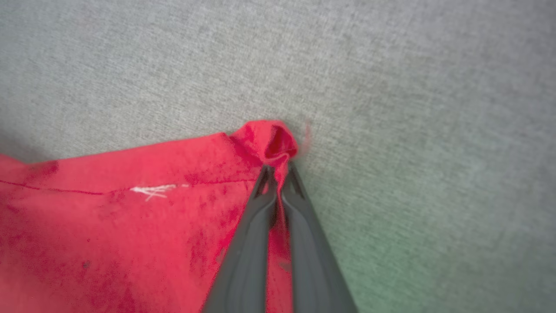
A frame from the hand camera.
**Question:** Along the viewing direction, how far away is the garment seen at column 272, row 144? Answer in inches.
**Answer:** That's 3.6 inches.

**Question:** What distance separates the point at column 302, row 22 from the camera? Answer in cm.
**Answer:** I'd say 9.3 centimetres.

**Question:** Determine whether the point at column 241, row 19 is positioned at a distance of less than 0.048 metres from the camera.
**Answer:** No.

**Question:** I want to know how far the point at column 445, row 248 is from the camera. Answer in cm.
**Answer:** I'd say 8.5 centimetres.

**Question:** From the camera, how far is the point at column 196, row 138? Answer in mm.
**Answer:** Close to 101 millimetres.

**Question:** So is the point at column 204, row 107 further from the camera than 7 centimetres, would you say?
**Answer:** Yes.

